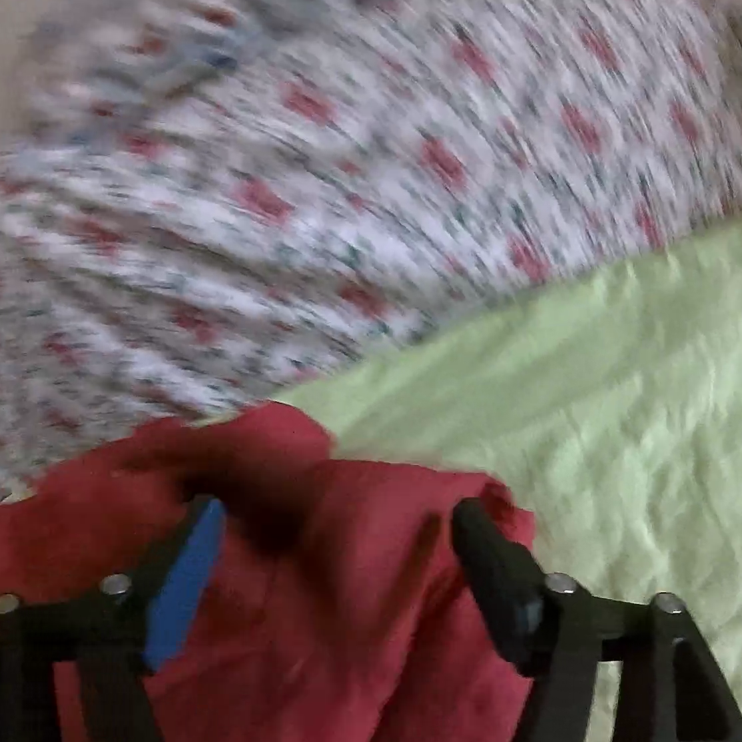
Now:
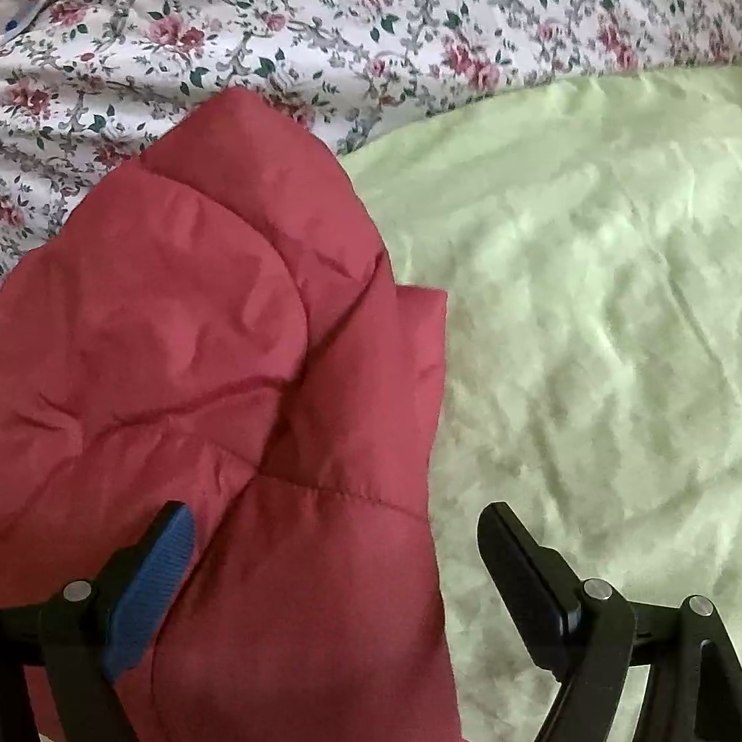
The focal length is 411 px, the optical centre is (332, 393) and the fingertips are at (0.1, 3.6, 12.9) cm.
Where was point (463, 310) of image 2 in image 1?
[542, 521]
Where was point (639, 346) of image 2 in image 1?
[673, 537]
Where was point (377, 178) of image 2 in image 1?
[451, 379]
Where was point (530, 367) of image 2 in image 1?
[595, 565]
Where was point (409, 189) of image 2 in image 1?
[484, 395]
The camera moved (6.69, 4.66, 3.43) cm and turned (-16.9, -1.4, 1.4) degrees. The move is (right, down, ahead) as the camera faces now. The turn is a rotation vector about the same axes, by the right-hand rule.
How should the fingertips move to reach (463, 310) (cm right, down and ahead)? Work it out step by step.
In image 1: (542, 521)
Lens distortion: too large to triangulate
Depth by eye: about 18.4 cm
Right of the camera: about 6.2 cm
Down from the camera: about -3.9 cm
From the fingertips = (right, down, depth) - fingertips = (6.2, -3.9, 18.4) - (0.1, 3.6, 12.9) = (6.1, -7.5, 5.5) cm
Would closing now pinch that exact spot? no
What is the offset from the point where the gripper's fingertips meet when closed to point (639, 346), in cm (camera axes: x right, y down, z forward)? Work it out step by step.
In image 1: (673, 537)
Lens distortion: too large to triangulate
Depth by eye: about 13.6 cm
Right of the camera: about 12.9 cm
Down from the camera: about -2.0 cm
From the fingertips = (right, down, depth) - fingertips = (12.9, -2.0, 13.6) - (0.1, 3.6, 12.9) = (12.8, -5.6, 0.7) cm
Would closing now pinch that exact spot? no
